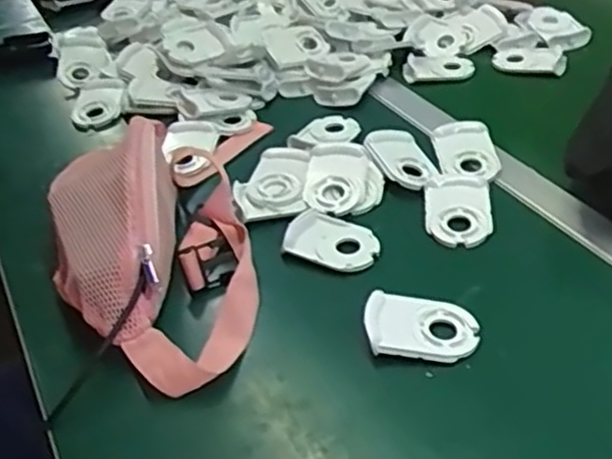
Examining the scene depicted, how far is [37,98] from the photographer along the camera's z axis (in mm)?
910

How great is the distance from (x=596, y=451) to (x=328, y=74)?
1.777ft

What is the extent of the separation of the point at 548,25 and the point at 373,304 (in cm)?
56.8

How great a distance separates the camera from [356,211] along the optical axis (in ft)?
2.226

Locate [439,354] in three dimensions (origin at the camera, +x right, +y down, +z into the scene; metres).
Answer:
(0.098, 0.092, 0.532)

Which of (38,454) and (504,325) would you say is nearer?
(504,325)

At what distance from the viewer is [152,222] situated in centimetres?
56.7

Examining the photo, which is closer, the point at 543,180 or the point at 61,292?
the point at 61,292

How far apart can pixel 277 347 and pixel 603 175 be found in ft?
0.985

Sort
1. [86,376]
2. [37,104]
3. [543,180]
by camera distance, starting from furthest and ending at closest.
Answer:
[37,104]
[543,180]
[86,376]

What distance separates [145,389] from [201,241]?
15.2cm

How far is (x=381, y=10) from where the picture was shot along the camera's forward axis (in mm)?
994

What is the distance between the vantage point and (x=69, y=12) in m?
1.130

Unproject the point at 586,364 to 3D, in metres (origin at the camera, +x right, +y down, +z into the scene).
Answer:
(0.202, 0.097, 0.517)

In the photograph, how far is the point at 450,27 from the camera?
966mm

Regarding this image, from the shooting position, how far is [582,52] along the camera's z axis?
92.5cm

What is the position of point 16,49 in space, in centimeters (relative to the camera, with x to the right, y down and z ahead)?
(-38.8, -24.1, 97.4)

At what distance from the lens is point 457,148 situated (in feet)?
2.399

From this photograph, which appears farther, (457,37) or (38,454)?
(38,454)

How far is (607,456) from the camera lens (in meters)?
0.460

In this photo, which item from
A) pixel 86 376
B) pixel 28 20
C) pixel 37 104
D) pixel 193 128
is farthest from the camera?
pixel 28 20

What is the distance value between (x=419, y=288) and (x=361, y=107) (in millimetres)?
335

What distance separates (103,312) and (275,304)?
0.136 meters
